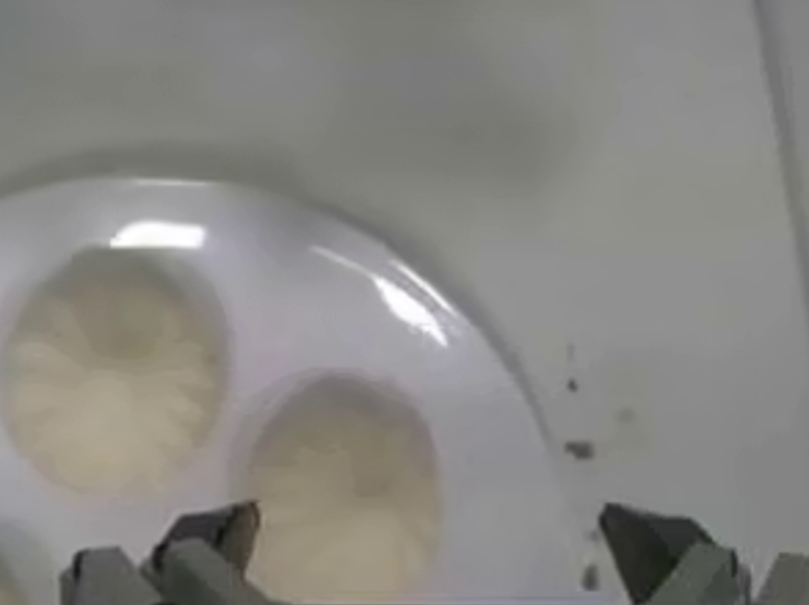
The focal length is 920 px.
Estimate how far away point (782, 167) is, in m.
0.498
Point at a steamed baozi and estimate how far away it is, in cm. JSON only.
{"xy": [111, 368], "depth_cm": 34.0}
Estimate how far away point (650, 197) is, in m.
0.455
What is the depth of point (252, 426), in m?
0.356
